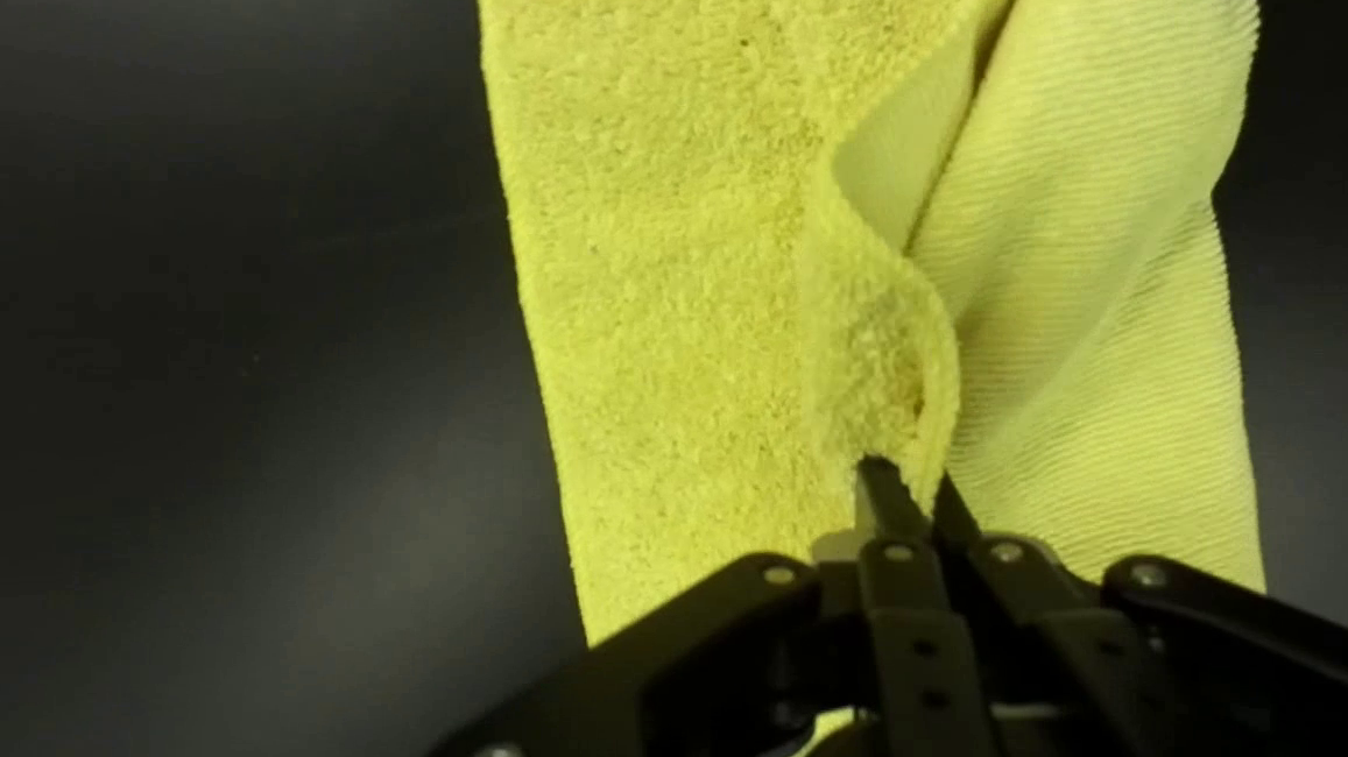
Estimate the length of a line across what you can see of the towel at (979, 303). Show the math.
Real size: about 14.8 cm
Edge pixels: (523, 308), (1227, 301)
Size in pixels = sqrt((1227 - 523)^2 + (308 - 301)^2) = 704 px
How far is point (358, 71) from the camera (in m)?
0.201
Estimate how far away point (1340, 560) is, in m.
0.201
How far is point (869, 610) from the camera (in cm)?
10.7
